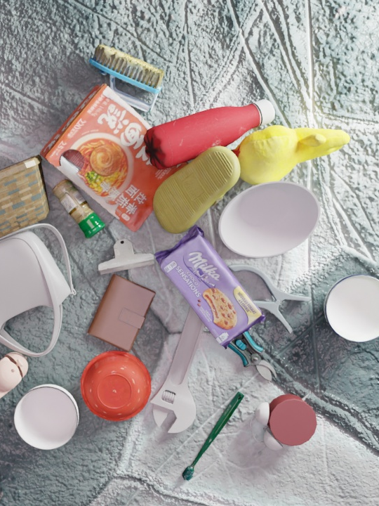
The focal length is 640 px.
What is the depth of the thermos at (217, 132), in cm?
110.7
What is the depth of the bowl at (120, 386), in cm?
116.0
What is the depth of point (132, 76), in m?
1.110
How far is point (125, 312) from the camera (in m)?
1.165
